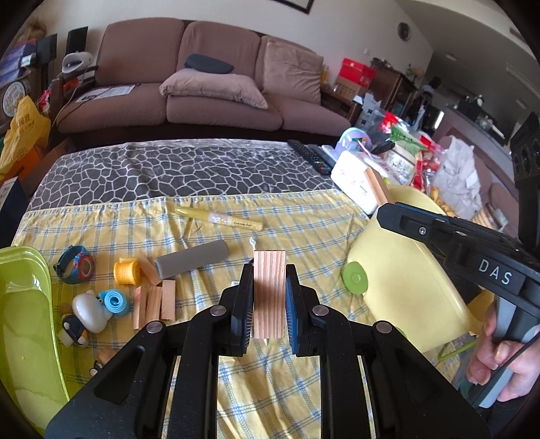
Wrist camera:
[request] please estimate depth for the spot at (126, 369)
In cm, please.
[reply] 4.3 cm
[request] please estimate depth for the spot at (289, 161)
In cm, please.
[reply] 56.9 cm
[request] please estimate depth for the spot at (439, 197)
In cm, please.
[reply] 53.0 cm
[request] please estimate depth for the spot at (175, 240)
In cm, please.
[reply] 27.4 cm
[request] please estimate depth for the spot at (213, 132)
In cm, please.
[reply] 96.0 cm
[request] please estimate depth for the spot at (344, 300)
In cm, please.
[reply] 28.6 cm
